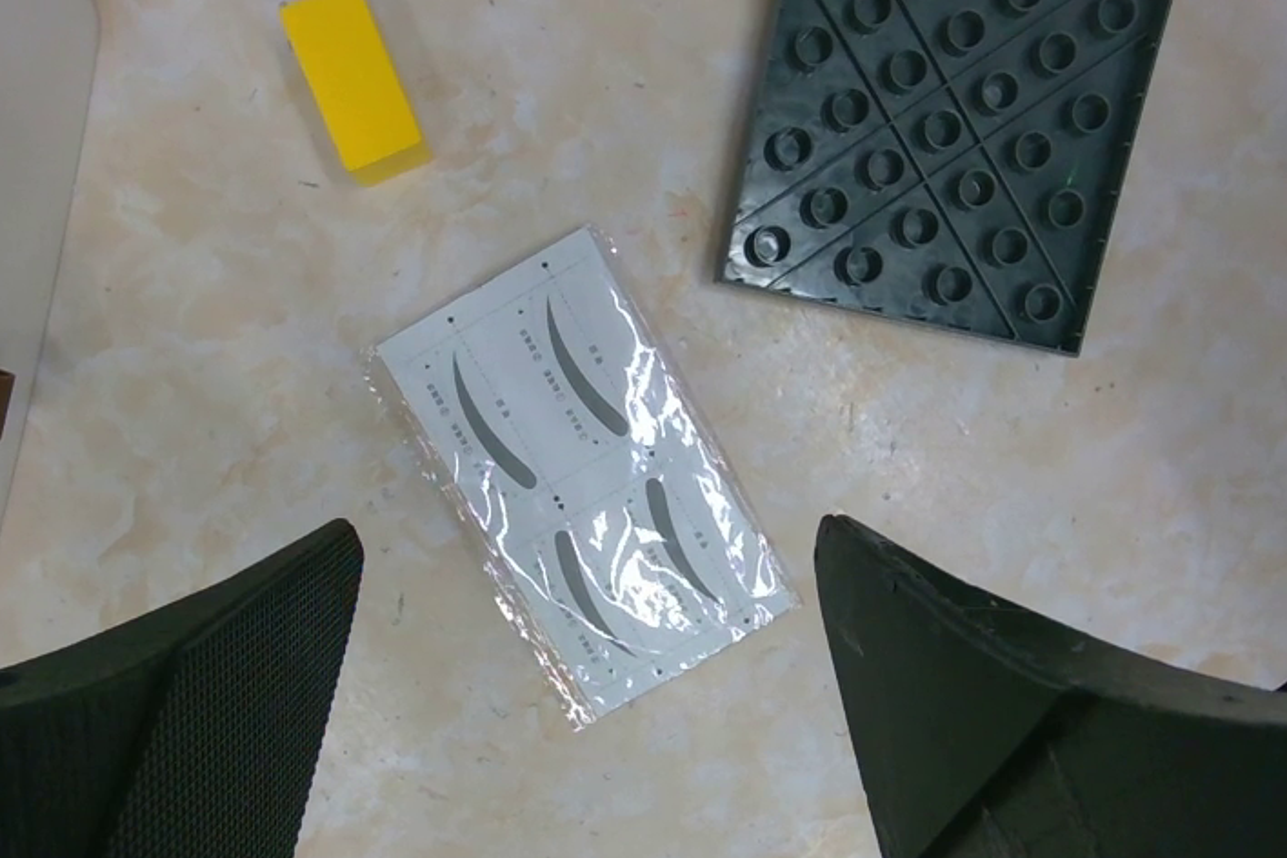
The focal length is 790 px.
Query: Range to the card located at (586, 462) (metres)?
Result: 0.270 m.
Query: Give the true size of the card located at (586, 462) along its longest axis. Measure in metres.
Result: 0.153 m.
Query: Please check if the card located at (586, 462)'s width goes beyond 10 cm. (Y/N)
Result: N.
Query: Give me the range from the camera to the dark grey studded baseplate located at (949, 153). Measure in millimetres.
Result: 263 mm.
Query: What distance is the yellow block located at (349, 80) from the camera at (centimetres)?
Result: 22.9 cm.
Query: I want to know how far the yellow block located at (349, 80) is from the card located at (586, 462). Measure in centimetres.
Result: 13.9 cm.
